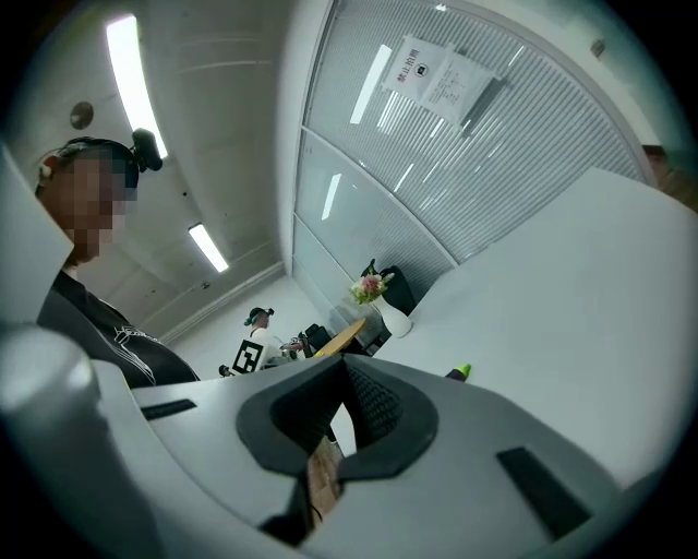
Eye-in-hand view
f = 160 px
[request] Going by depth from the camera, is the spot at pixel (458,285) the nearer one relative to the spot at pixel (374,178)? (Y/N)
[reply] Y
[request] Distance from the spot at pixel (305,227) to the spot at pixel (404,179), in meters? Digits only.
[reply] 1.55
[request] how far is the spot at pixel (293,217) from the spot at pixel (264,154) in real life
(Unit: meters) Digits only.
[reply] 1.07
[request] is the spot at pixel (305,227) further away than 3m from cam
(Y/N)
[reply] N
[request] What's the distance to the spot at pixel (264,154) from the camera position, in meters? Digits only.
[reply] 1.92
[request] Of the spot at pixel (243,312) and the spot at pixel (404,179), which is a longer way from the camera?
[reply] spot at pixel (243,312)
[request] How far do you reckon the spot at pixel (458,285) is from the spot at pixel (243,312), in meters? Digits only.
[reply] 4.31
